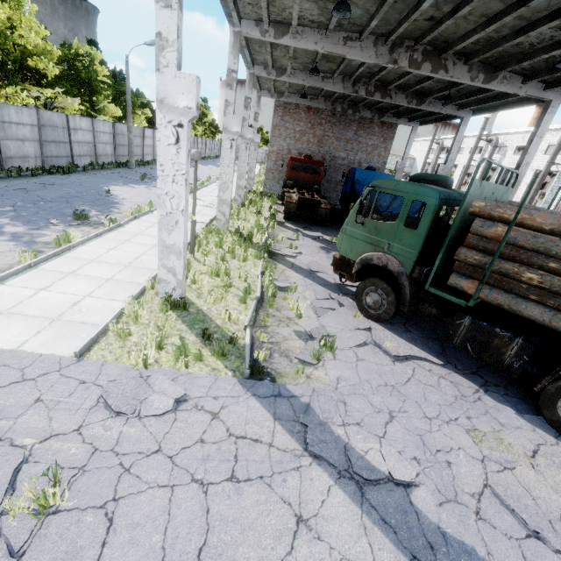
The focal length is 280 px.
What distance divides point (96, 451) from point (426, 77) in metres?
18.4

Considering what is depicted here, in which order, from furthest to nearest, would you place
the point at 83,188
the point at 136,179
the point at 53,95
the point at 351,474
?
1. the point at 53,95
2. the point at 136,179
3. the point at 83,188
4. the point at 351,474

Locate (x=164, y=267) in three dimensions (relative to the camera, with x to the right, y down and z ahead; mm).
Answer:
(-2835, -310, 6848)

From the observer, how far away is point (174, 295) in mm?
7168

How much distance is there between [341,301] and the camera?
8508mm

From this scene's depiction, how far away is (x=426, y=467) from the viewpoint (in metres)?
4.17

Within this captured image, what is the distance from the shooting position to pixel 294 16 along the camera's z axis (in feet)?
29.9

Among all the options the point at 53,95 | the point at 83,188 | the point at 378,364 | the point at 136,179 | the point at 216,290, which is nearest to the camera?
the point at 378,364

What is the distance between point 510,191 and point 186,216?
8352 mm

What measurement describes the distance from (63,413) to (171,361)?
167 centimetres

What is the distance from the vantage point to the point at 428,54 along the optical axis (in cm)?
1077

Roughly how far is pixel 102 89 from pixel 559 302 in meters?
34.9

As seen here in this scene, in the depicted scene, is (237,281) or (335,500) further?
(237,281)

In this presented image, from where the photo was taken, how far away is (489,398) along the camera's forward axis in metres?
5.80

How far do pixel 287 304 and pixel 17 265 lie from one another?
7.28m

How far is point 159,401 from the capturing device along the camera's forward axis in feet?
14.3

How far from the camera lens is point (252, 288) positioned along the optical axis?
8.46m

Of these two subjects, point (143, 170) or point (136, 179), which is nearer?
point (136, 179)

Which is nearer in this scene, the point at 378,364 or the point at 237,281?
the point at 378,364

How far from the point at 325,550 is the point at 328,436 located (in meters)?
1.40

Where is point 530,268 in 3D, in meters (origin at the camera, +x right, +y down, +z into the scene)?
(4.50, -0.21, 5.05)

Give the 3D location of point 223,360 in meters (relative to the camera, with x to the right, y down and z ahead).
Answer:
(-1.12, 1.57, 5.48)

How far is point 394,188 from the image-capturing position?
6781 mm
